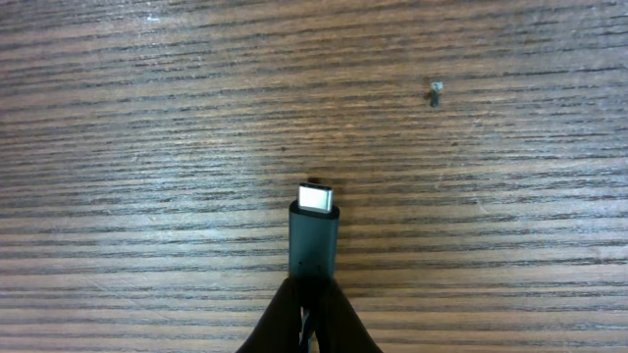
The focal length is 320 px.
Query: What's the distance from my viewpoint to the charger at (x=314, y=235)?
Result: About 0.081 m.
Query: How far is point (x=230, y=77) from where the picture was taken?
Result: About 0.067 m.
Query: how far apart point (x=230, y=77) and the charger at (x=314, y=235)
Result: About 0.042 m.
Query: What is the distance between the camera and point (x=340, y=279)?
Result: About 0.092 m.
